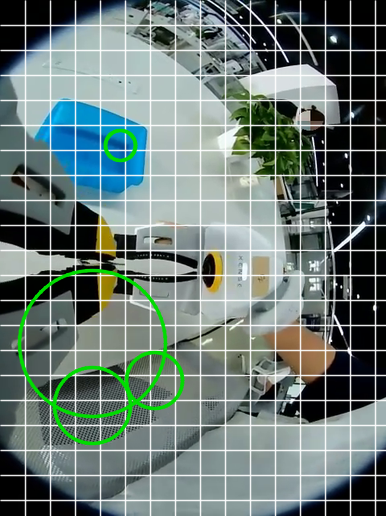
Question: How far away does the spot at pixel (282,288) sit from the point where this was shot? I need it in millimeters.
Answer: ~107 millimeters

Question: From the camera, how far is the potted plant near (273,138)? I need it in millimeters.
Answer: ~357 millimeters

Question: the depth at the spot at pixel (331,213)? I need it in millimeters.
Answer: ~4211 millimeters

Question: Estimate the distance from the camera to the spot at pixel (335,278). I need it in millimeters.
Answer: ~4158 millimeters

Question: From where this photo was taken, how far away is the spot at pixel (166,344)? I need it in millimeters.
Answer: ~285 millimeters

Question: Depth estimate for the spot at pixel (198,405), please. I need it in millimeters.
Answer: ~192 millimeters

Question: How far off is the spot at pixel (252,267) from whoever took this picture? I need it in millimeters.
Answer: ~97 millimeters

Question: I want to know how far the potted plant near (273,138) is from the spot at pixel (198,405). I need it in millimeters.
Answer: ~642 millimeters

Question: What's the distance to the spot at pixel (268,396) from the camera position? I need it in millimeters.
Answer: ~2295 millimeters

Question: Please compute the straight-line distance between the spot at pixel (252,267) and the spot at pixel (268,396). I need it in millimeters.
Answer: ~3737 millimeters

